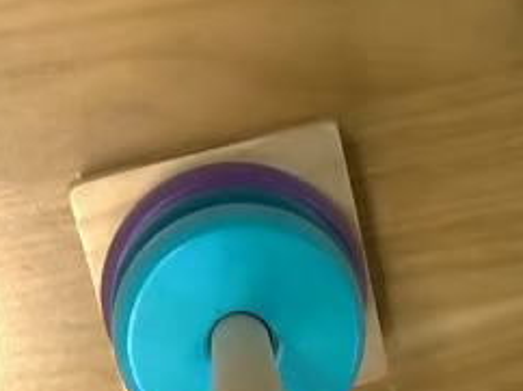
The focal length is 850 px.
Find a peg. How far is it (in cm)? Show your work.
Position in the image: (240, 359)
Edge pixels: (213, 360), (273, 357)
Apparent size = √((273 − 213)² + (360 − 357)²) = 60 px
Physical size ≈ 1.3 cm
Depth = focal length × physical size / apparent size = 850 × 1.3 / 60 = 18.4 cm
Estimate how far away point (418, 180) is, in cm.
27.8
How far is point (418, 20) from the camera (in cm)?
26.6
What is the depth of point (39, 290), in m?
0.280
